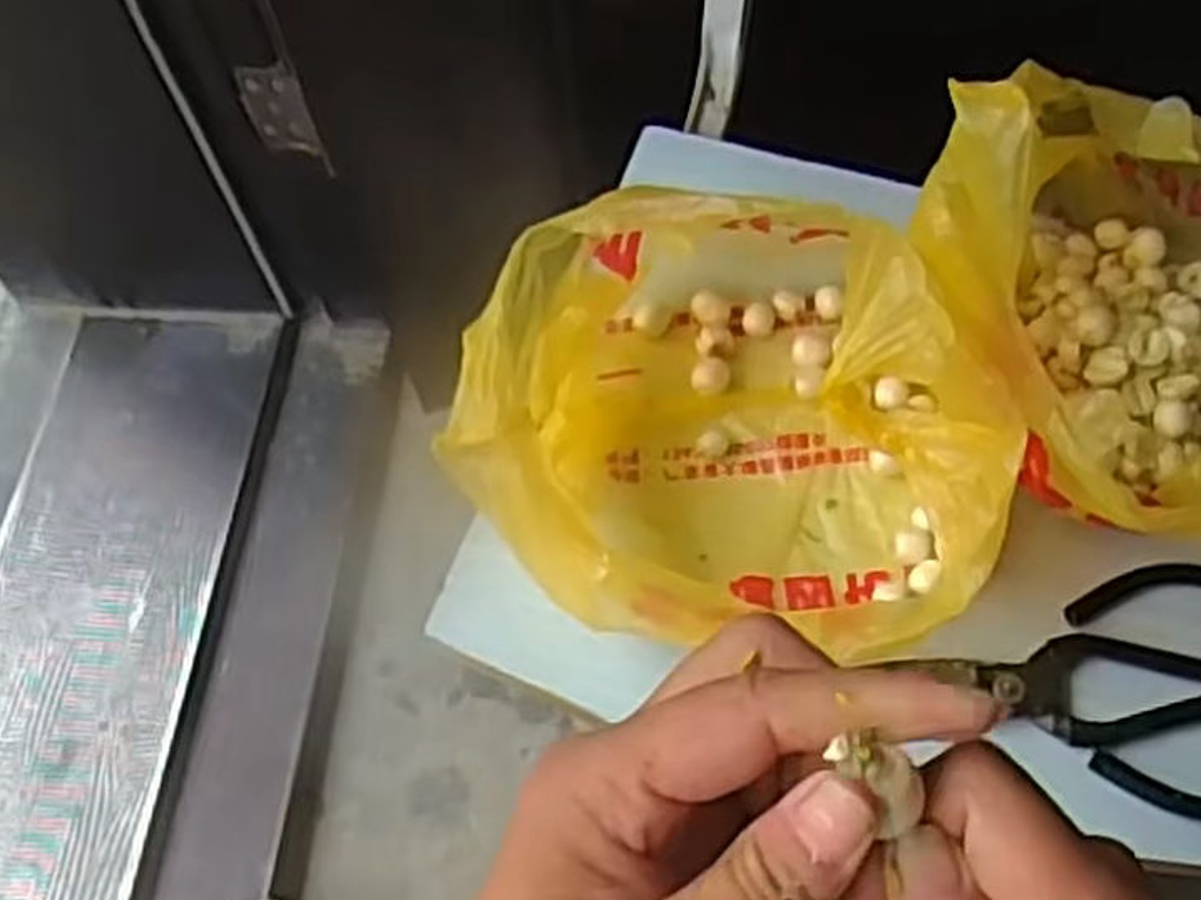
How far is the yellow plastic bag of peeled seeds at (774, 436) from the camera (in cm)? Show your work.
Edge pixels: (437, 436), (1026, 436)
Real size ≈ 23.0 cm
Size in the image = 1026 - 437 = 589 px
Focal length ≈ 1260 px
Distance = focal length * real size / size in the image = 1260 * 23.0 / 589 = 49.2 cm
